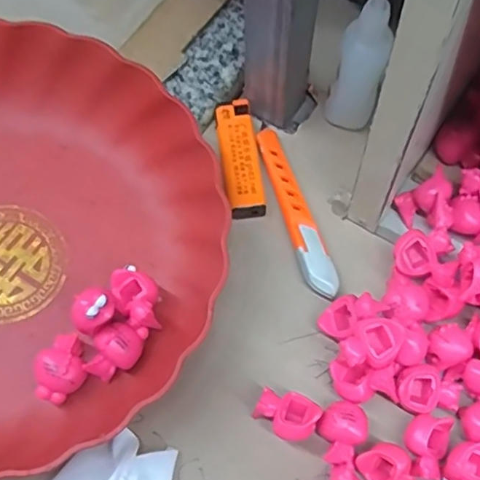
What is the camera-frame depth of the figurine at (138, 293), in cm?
32.3
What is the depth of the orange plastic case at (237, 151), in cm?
36.4
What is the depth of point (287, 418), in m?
0.296
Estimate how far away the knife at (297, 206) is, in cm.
35.3
